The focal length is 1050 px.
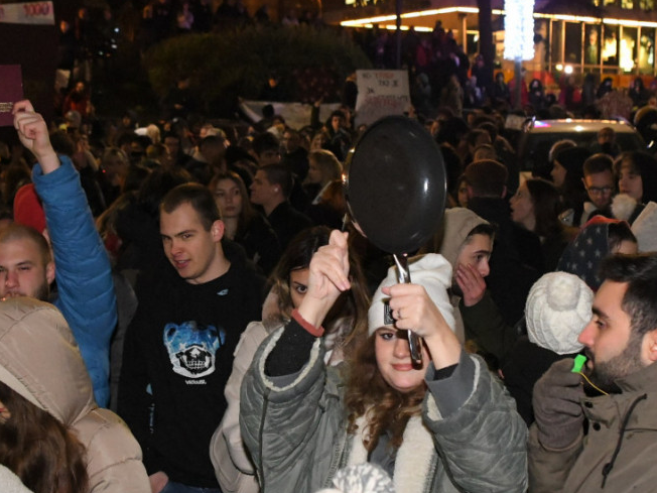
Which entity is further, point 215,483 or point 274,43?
point 274,43

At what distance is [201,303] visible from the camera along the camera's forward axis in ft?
15.7

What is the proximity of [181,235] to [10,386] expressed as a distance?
1722 mm

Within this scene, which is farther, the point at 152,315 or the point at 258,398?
the point at 152,315

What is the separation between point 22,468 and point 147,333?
1.53 metres

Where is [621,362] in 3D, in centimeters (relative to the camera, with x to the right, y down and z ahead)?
(80, 32, 282)

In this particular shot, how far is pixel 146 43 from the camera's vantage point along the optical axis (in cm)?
2920

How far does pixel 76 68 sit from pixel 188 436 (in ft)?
74.9

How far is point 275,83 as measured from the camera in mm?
25143

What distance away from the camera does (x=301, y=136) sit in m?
15.3

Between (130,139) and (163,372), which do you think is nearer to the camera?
(163,372)

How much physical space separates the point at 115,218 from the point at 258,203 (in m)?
1.29

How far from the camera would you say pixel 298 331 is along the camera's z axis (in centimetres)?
288

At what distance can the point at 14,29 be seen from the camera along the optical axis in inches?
224

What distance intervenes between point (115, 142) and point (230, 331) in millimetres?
10770

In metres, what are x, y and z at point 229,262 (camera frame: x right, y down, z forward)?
(-0.47, 0.08, 5.05)

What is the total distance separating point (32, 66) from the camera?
5728 mm

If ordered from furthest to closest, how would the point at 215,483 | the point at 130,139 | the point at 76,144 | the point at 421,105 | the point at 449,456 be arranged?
1. the point at 421,105
2. the point at 130,139
3. the point at 76,144
4. the point at 215,483
5. the point at 449,456

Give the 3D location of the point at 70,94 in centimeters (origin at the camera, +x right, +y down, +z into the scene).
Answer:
(-509, -300, 2100)

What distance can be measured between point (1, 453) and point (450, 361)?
1.51 m

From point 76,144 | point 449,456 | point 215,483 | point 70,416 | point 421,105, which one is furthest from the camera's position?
point 421,105

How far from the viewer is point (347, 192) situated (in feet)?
8.67

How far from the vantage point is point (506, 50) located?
26.9 m
